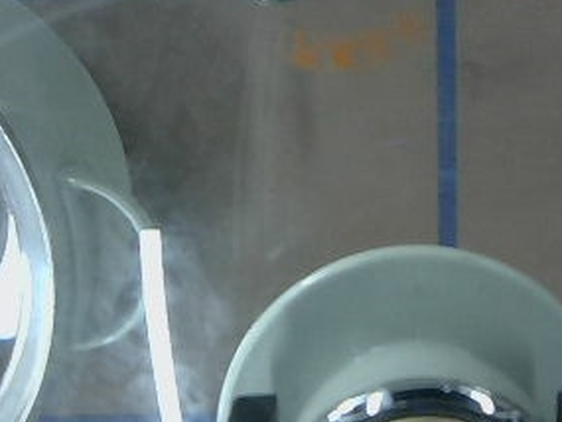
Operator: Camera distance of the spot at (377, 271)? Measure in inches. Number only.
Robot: 6.3
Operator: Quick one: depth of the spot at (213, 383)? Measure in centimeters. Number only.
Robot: 32.7
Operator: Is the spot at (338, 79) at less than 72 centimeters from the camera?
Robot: Yes.
